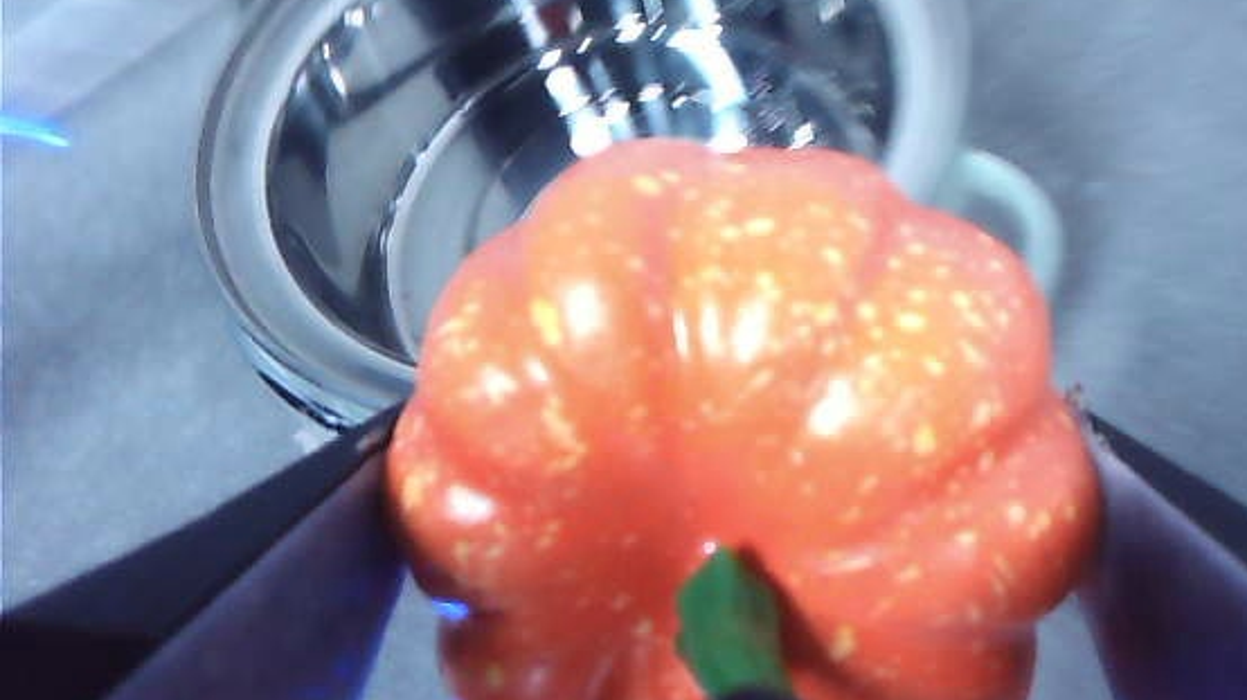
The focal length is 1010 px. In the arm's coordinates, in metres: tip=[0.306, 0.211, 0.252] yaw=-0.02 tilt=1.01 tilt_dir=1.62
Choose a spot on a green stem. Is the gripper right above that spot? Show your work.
Green stem: at (728, 647)
Spot straight below the gripper: (737, 429)
Gap right in the picture: about 0.003 m
Gap up in the picture: about -0.037 m
Picture right, in the arm's axes = (cos(yaw), sin(yaw)) = (cos(-0.02), sin(-0.02)) = (1.000, -0.020)
Picture up, in the arm's axes = (-sin(yaw), cos(yaw)) = (0.020, 1.000)
Move = gap right * picture right + gap up * picture up = 0.003 * (1.000, -0.020) + (-0.037) * (0.020, 1.000) = (0.002, -0.037) m
Target = tip + move = (0.306, 0.211) + (0.002, -0.037) = (0.308, 0.174) m
Length of the move = sqrt(0.002^2 + (-0.037)^2) = 0.037 m
Lined up (within 0.02 m)? 0.037 >= 0.02, so no
